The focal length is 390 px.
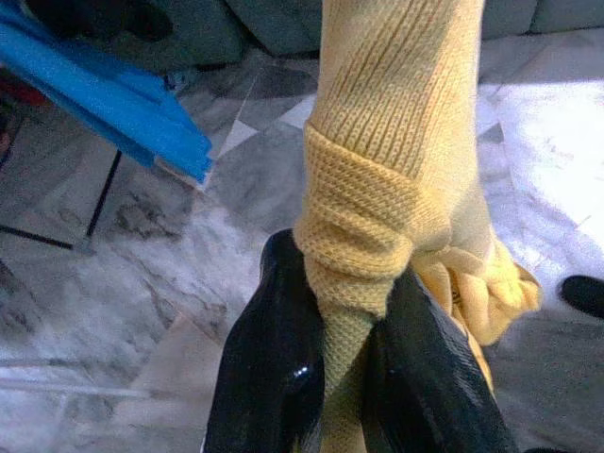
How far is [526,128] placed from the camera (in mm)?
902

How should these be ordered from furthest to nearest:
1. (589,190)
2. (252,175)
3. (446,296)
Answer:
(252,175)
(589,190)
(446,296)

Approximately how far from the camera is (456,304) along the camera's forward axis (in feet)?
0.467

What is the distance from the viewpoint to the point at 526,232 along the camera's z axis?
0.822 meters

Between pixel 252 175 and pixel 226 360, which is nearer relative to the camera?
pixel 226 360

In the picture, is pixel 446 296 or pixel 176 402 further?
pixel 176 402

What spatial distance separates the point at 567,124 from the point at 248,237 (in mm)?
815

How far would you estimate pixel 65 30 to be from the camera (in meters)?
0.775

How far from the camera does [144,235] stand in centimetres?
115.4

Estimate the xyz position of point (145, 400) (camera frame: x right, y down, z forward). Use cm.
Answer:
(-40.5, 44.3, 96.3)

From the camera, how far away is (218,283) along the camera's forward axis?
1.008 m

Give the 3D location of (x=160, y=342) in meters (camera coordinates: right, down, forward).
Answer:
(-0.382, 0.307, 1.007)

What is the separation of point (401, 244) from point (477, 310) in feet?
0.327

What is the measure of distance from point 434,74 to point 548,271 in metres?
0.865

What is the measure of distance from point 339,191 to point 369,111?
0.014 m

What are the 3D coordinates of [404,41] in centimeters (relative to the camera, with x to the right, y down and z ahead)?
(1.6, -3.0, 6.1)

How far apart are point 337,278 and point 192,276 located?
1.040 meters

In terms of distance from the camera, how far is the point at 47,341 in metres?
1.151

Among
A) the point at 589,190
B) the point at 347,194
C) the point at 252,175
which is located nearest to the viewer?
the point at 347,194

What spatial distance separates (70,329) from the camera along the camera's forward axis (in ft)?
3.711

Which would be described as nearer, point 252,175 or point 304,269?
point 304,269

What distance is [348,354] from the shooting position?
0.210 feet

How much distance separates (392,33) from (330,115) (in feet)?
0.053
